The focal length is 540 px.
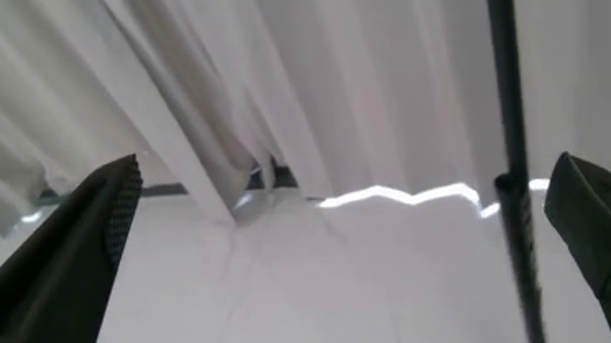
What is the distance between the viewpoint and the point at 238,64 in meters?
1.366

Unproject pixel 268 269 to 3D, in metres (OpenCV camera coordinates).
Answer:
(-0.107, 0.288, 1.556)

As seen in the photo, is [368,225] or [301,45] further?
[368,225]

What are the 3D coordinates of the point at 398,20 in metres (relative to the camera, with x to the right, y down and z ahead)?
(0.205, -0.333, 1.197)

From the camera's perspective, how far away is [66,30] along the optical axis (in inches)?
53.20

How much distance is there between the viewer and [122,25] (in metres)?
1.330

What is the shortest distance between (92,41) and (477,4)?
0.921 metres

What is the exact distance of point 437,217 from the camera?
148.9cm

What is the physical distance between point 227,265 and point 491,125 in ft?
2.795

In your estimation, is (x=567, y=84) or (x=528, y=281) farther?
(x=567, y=84)

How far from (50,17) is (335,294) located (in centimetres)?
107.9

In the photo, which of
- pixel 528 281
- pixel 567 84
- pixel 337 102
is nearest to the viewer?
pixel 528 281

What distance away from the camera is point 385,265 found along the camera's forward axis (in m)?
1.430

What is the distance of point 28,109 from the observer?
1.773 m

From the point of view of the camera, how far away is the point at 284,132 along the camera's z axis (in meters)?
1.506

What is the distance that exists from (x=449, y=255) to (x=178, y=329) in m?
0.777

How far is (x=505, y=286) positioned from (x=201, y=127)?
3.017ft

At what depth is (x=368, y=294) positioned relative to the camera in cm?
138.3

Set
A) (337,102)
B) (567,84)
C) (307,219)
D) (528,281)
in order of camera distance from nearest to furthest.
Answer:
(528,281) < (567,84) < (337,102) < (307,219)

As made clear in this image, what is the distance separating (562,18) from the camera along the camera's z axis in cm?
111.9

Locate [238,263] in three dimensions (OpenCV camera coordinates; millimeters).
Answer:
(-200, 278, 1610)

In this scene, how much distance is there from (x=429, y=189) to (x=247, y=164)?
570 millimetres

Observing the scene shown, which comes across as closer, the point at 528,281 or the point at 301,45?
the point at 528,281
